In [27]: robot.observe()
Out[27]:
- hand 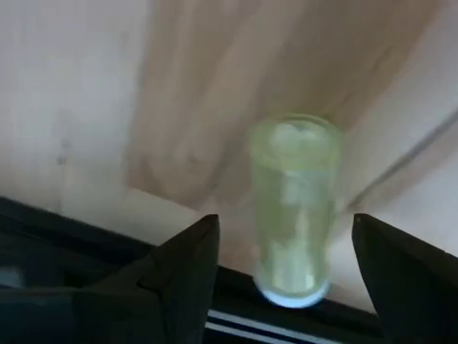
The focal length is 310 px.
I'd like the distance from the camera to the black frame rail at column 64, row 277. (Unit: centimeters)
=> 11.9 cm.
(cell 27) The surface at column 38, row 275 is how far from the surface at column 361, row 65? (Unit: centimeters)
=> 12.8 cm.
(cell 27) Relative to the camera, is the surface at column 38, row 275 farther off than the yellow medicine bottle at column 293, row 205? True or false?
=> True.
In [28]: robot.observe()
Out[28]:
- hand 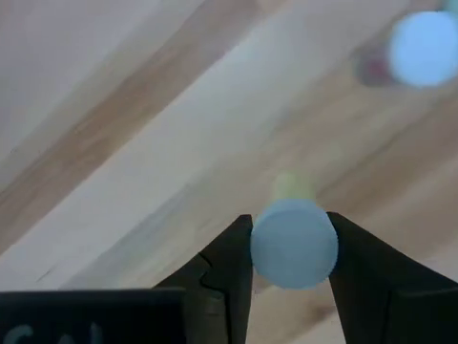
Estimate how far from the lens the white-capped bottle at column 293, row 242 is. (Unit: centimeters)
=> 8.7 cm.
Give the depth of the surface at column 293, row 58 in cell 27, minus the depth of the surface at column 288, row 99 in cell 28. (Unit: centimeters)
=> -10.5 cm.
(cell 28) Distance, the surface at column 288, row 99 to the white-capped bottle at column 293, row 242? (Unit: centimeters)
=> 11.0 cm.
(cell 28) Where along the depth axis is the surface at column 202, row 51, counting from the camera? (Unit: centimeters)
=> 17.8 cm.
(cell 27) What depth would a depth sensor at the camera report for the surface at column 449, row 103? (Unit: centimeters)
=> 7.4 cm.
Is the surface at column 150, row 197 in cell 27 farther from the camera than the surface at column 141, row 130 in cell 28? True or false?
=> False.
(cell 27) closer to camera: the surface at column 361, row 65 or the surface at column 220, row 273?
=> The surface at column 361, row 65.
